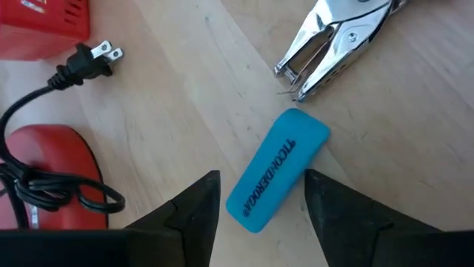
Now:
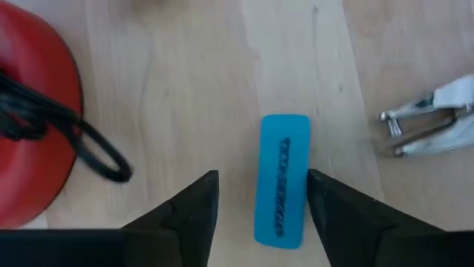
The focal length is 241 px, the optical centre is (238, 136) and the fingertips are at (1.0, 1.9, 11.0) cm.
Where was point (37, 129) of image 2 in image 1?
[66, 196]
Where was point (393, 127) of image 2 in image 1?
[288, 73]
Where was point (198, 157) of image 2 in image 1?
[178, 174]
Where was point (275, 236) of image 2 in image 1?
[242, 215]
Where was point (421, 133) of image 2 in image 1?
[308, 65]
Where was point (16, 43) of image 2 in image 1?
[46, 148]
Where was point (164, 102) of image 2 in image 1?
[143, 143]
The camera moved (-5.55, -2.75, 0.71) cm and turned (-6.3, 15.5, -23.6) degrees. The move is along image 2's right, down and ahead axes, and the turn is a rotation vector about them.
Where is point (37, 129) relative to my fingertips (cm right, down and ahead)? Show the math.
Same point in image 1: (66, 196)
Lens distortion: small
With the camera's turn undone = (66, 196) rotated by (6.3, -15.5, 23.6) degrees = (-65, 72)
Parallax in x = -65 - 37 = -102 px
Pixels from centre = -65 - 238 = -303 px
Depth = (focal length * move right - pixels from centre * move ahead) / parallax = (241 * (-5.55) - (-303) * 0.71) / (-102) = (-1337.55 - (-215.13)) / (-102) = -1122.42 / (-102) = 11.0 cm
Right of the camera = (x - centre x) * depth / focal length = (37 - 238) * 11.0 / 241 = -9.2 cm
Down from the camera = (y - centre y) * depth / focal length = (129 - 136) * 11.0 / 241 = -0.3 cm
From the fingertips = (right, down, depth) - fingertips = (-9.2, -0.3, 11.0) - (1.0, 1.9, 11.0) = (-10.2, -2.2, 0.0) cm
If I closed now, would that point be between the fingertips? no
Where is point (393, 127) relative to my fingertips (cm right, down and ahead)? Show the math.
Same point in image 1: (288, 73)
Lens distortion: small
With the camera's turn undone = (288, 73) rotated by (6.3, -15.5, 23.6) degrees = (251, 59)
Parallax in x = 251 - 393 = -142 px
Pixels from centre = 251 - 238 = 13 px
Depth = (focal length * move right - pixels from centre * move ahead) / parallax = (241 * (-5.55) - 13 * 0.71) / (-142) = (-1337.55 - 9.23) / (-142) = -1346.78 / (-142) = 9.5 cm
Right of the camera = (x - centre x) * depth / focal length = (393 - 238) * 9.5 / 241 = 6.1 cm
Down from the camera = (y - centre y) * depth / focal length = (127 - 136) * 9.5 / 241 = -0.4 cm
From the fingertips = (right, down, depth) - fingertips = (6.1, -0.4, 9.5) - (1.0, 1.9, 11.0) = (5.1, -2.3, -1.5) cm
If I closed now, would that point be between the fingertips? no
